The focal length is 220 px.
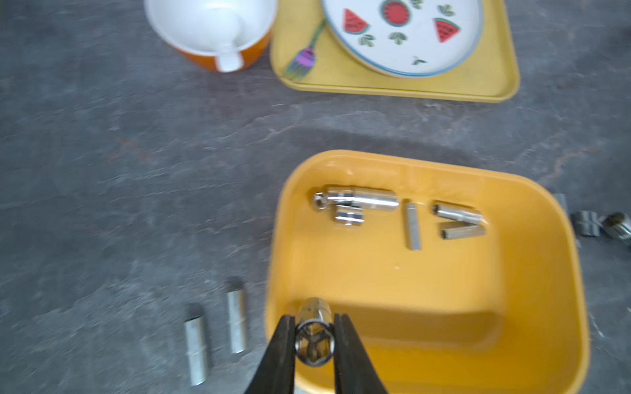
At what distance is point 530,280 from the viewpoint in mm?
205

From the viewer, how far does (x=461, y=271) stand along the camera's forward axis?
23.1 centimetres

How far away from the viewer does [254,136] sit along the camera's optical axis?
0.24 meters

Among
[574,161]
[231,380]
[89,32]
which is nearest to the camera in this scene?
[231,380]

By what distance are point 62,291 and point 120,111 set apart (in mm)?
170

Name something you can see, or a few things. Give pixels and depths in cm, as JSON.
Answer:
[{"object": "short chrome hex socket", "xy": [313, 311], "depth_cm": 9.2}]

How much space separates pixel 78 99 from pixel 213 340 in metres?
0.27

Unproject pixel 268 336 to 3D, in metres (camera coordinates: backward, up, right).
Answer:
(-0.147, -0.086, -0.030)

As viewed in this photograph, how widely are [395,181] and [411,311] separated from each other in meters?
0.12

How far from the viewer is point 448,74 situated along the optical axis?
279 mm

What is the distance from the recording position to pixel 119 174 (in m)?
0.22

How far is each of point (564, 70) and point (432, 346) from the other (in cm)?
39.2

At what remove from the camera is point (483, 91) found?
0.917ft

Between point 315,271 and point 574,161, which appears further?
point 574,161

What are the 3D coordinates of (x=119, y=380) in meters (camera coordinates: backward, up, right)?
(-0.189, -0.145, -0.167)

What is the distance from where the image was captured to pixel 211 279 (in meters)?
0.21

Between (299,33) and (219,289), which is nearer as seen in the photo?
(219,289)

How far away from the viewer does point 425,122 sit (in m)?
0.27
